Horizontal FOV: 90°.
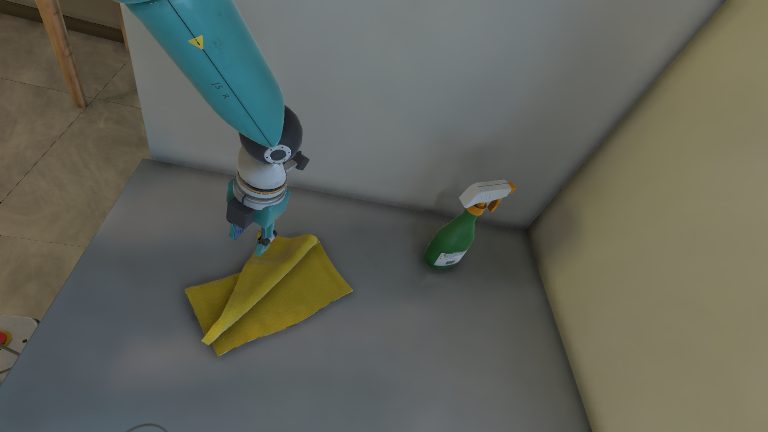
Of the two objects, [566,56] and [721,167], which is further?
[566,56]

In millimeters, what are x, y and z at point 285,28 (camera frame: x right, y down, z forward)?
(-151, -288, 592)

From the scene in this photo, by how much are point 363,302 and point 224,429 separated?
0.939 ft

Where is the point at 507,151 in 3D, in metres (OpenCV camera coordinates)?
(0.249, -0.130, 0.777)

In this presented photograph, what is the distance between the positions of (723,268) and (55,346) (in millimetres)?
902

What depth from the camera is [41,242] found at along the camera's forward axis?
1.21 metres

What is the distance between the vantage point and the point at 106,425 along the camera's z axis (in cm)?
48.5

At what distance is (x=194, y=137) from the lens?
2.431ft

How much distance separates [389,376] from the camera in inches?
24.68

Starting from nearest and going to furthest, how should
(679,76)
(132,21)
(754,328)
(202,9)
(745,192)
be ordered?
1. (202,9)
2. (754,328)
3. (745,192)
4. (132,21)
5. (679,76)

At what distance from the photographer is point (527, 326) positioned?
77.1 cm

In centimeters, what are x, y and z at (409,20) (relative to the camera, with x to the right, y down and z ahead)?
(3.9, -29.7, 58.6)

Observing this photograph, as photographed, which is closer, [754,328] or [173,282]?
[754,328]

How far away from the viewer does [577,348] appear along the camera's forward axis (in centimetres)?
73.0

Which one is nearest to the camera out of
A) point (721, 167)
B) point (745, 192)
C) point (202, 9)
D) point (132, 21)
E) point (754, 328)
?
point (202, 9)

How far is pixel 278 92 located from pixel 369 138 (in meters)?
0.36

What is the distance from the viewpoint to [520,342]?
74.2 cm

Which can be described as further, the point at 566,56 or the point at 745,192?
the point at 566,56

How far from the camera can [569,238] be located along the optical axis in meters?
0.80

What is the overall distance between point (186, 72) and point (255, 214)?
23.3 centimetres

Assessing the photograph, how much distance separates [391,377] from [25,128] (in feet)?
5.66

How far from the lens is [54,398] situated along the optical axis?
0.49 meters
